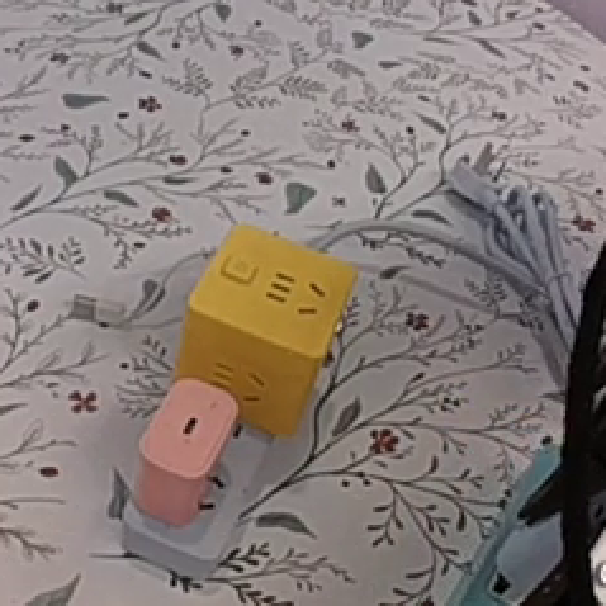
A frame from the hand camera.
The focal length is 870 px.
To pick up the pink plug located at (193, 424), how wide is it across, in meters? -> 0.028 meters
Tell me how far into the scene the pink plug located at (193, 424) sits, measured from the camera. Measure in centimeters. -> 31.7 centimeters
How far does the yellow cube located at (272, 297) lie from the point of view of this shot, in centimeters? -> 35.3 centimeters
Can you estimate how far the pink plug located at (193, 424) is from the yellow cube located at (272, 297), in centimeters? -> 6.4 centimeters
